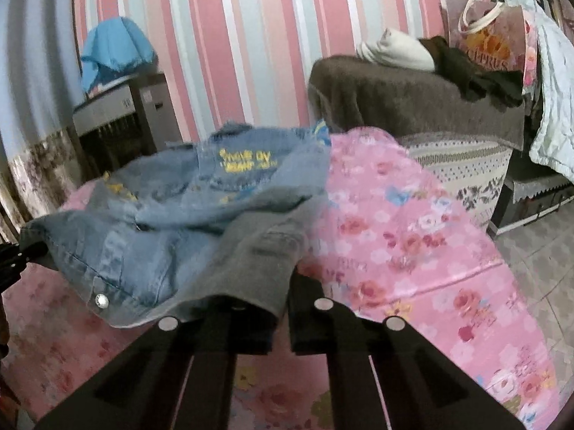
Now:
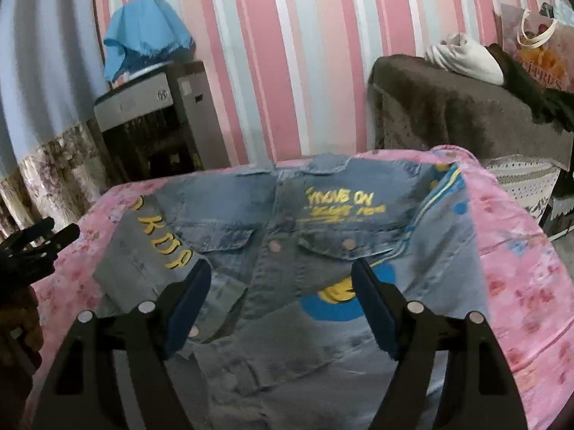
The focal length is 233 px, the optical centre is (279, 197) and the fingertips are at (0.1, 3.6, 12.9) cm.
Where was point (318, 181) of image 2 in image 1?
[227, 143]
